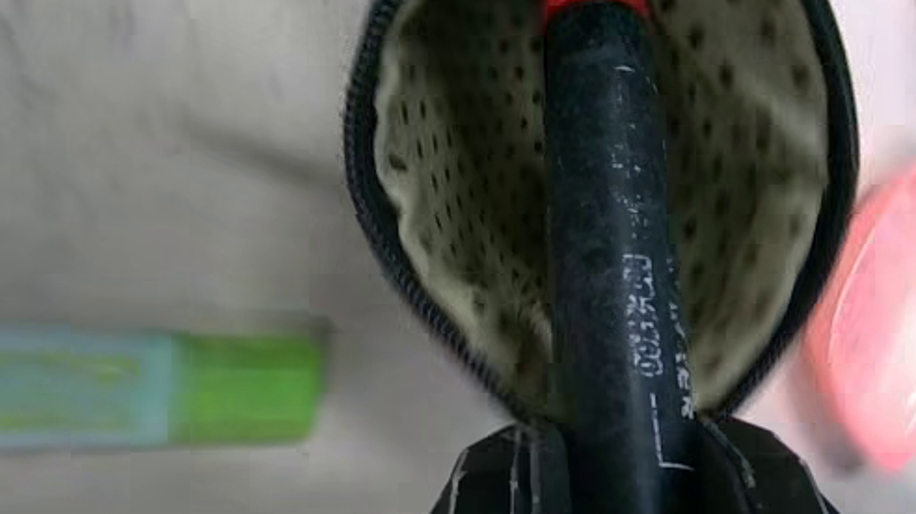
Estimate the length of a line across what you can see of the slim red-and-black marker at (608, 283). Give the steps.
True span ≈ 1.7 cm
Edge pixels: (553, 289), (676, 276)
Span in the image = √((676 - 553)² + (289 - 276)²) = 124 px
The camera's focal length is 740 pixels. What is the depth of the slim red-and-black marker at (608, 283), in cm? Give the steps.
Depth = focal length × true span / span in the image = 740 × 1.7 / 124 = 10.1 cm
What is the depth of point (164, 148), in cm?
16.4
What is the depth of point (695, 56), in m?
0.13
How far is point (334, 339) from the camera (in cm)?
19.4
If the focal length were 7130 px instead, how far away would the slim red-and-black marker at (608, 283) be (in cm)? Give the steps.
Depth = focal length × true span / span in the image = 7130 × 1.7 / 124 = 97.8 cm
